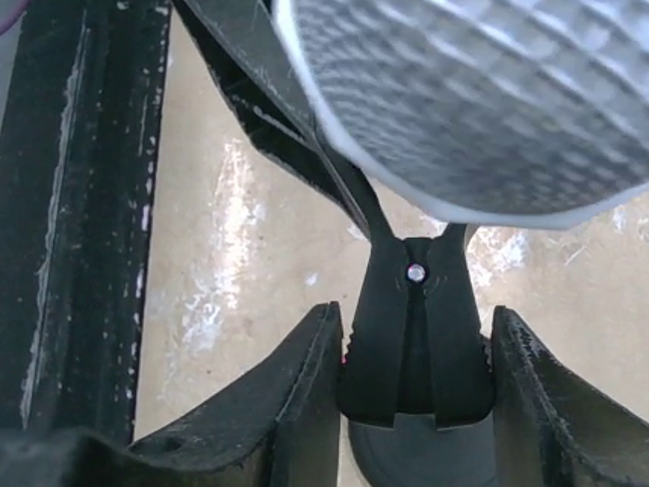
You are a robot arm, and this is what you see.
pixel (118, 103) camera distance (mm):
494
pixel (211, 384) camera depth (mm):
418
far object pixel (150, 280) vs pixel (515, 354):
pixel (150, 280)
